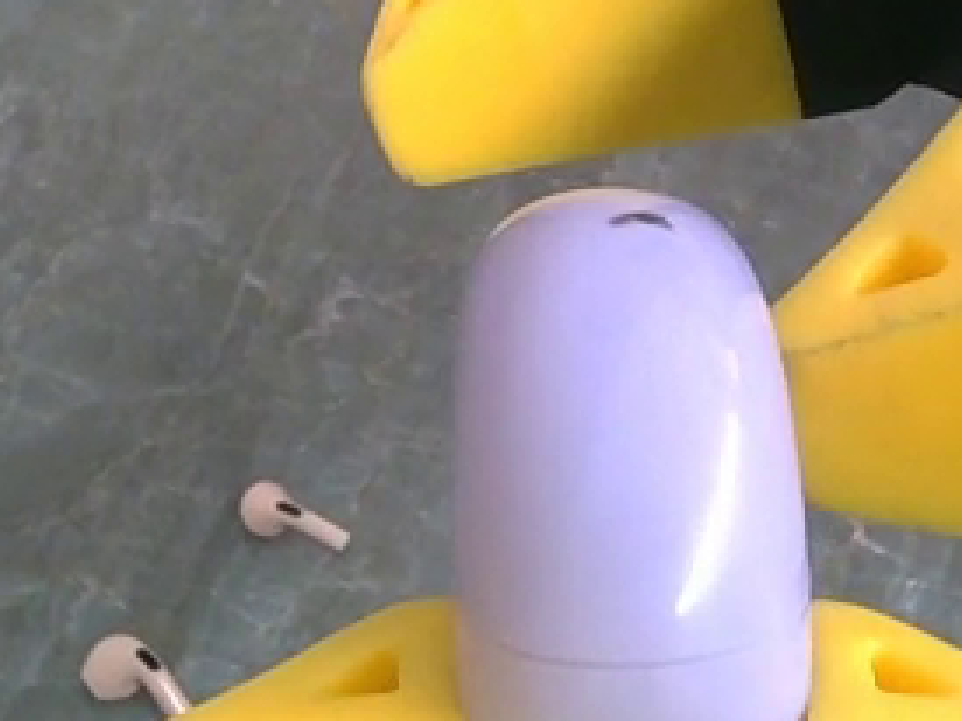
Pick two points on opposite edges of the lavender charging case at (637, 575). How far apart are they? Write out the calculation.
True size: about 1.9 cm
Opposite edges: (456, 575), (809, 575)
Size in pixels = 809 - 456 = 353 px
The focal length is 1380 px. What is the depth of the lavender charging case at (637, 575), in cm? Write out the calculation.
Distance = focal length * true size / size in pixels = 1380 * 1.9 / 353 = 7.4 cm
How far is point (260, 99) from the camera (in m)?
0.54
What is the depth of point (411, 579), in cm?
39.9
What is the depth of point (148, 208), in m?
0.49
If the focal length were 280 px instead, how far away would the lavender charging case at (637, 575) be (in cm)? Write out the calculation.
Distance = focal length * true size / size in pixels = 280 * 1.9 / 353 = 1.5 cm
